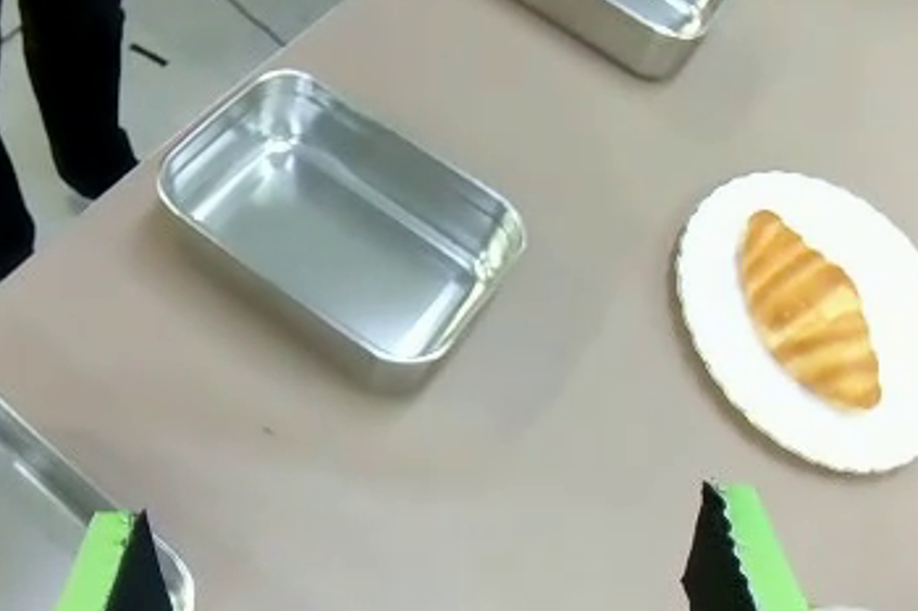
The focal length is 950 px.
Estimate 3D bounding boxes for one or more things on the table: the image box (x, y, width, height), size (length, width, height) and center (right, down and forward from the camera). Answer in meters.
1. rectangular metal tray: [157, 71, 368, 320], [0.183, 0.135, 0.050], [-0.071, -0.042, 0.526] m

